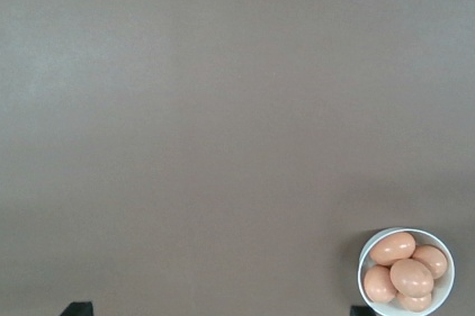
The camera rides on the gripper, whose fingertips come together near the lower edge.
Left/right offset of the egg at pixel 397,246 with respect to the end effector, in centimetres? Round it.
19 centimetres right
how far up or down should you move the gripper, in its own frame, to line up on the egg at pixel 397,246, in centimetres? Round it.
10 centimetres down
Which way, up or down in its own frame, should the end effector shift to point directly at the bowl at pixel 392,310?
down
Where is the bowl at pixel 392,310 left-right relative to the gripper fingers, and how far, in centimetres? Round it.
19 centimetres right
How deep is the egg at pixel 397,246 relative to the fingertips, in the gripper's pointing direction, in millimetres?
361 millimetres
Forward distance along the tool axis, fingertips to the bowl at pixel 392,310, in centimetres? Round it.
36 centimetres
